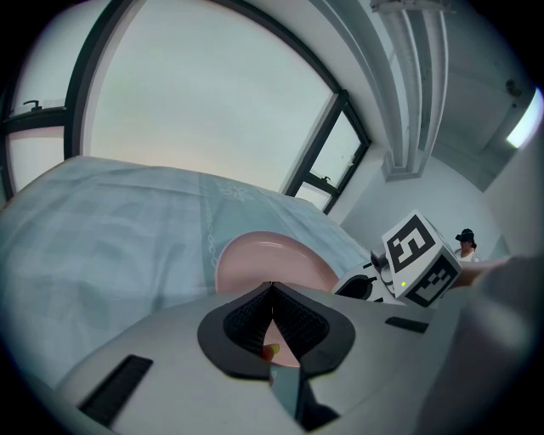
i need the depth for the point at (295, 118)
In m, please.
~0.852 m.
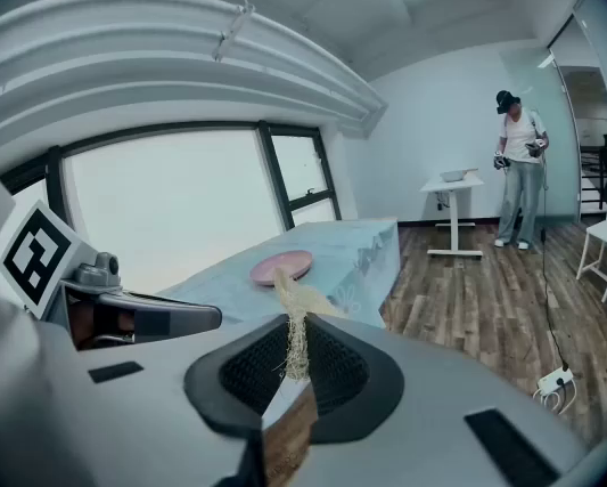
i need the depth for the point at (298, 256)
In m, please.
~0.725 m.
